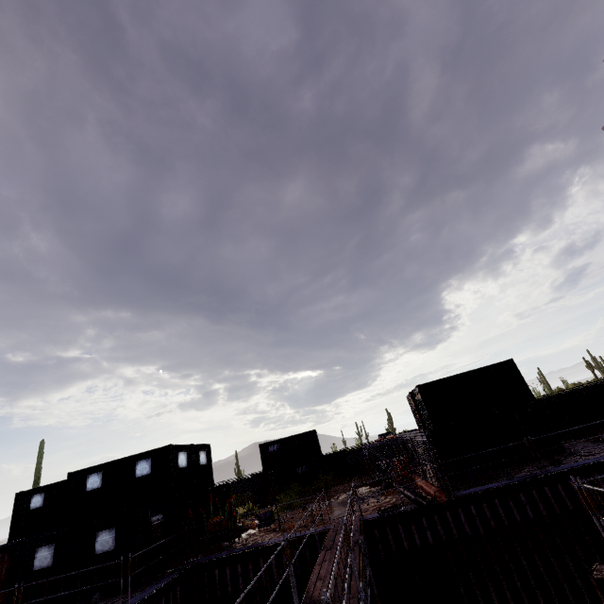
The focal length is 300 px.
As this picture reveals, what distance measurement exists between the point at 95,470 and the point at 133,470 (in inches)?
91.2

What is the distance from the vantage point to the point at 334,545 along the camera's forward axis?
408 inches

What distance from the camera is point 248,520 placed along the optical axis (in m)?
21.4

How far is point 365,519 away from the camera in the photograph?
12977 mm

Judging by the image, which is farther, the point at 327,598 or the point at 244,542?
the point at 244,542

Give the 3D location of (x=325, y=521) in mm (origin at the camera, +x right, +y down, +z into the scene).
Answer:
(1117, 10598, 14586)

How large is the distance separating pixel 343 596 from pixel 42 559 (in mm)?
14166

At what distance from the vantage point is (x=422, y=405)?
19.7 meters

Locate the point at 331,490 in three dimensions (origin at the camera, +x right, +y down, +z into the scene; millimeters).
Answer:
(2501, 15839, 25406)

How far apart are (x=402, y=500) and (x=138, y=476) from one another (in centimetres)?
1338

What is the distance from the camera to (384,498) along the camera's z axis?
1565 cm

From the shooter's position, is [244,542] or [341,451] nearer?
[244,542]

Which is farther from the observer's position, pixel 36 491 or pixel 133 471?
pixel 36 491

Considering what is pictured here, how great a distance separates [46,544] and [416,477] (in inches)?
707

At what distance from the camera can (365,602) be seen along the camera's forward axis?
21.6 feet

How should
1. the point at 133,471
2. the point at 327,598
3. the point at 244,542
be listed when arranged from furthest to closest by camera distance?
1. the point at 133,471
2. the point at 244,542
3. the point at 327,598

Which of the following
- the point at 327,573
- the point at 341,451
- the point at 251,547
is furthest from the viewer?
the point at 341,451

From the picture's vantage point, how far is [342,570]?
8.17 meters

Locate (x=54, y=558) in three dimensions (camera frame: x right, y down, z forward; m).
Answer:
(-10.52, 10.88, 12.83)

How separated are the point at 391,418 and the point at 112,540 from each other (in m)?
75.9

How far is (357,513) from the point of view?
14273 millimetres

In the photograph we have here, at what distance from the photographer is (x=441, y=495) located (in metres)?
13.0

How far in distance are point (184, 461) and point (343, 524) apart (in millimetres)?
13353
